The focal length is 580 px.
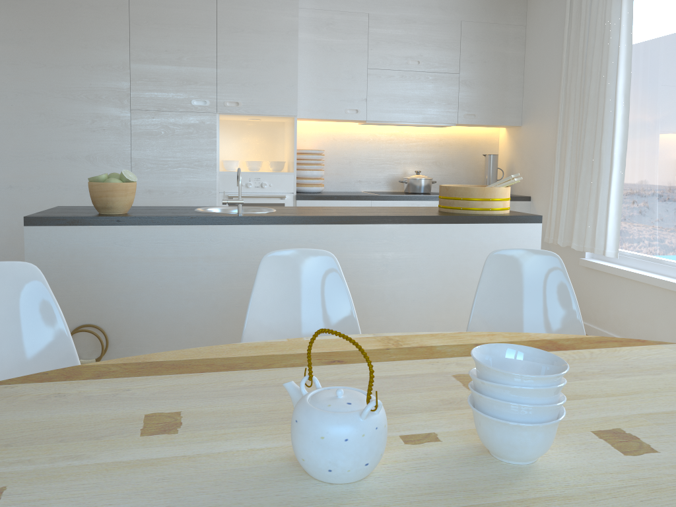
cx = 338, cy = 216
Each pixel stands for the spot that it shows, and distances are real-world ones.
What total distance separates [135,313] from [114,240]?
0.33 meters

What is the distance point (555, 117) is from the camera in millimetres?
4592

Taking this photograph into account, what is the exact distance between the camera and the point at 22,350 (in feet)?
5.39

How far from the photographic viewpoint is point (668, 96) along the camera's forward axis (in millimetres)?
3601

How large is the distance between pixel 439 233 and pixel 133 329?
148 cm

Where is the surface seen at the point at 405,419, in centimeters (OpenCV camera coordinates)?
(12, 37, 107)

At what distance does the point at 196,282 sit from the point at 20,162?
87.3 inches

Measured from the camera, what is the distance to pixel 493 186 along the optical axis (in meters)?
2.99

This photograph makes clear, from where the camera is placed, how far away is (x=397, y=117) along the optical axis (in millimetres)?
4820

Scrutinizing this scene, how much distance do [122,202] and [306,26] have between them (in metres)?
2.56

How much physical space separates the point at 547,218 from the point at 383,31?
6.59 ft

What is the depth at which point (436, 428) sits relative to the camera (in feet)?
3.38

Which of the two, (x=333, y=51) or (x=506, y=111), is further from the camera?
(x=506, y=111)

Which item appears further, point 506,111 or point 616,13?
point 506,111

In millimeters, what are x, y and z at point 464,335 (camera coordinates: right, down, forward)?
(349, 326, 1611)

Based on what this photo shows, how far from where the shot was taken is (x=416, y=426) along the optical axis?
3.42 ft

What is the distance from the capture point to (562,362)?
0.94 metres

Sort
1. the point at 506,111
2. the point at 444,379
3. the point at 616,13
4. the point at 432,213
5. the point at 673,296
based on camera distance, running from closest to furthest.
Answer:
1. the point at 444,379
2. the point at 432,213
3. the point at 673,296
4. the point at 616,13
5. the point at 506,111

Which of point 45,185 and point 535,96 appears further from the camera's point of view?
point 535,96

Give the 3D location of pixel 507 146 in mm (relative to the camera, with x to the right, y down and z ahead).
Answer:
(1541, -635, 5319)

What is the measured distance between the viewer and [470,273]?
2.90m

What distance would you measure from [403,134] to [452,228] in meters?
2.53

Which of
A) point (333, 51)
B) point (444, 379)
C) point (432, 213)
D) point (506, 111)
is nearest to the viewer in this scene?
point (444, 379)
